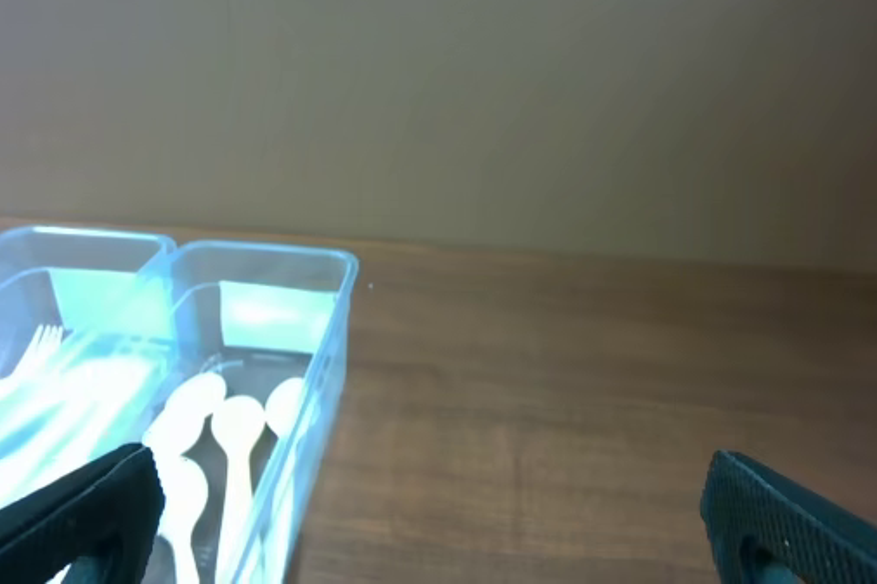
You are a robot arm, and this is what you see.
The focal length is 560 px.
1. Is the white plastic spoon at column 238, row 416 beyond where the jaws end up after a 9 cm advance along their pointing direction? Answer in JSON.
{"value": true}
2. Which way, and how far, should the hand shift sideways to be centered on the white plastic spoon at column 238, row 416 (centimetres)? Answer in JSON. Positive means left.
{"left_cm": 13.2}
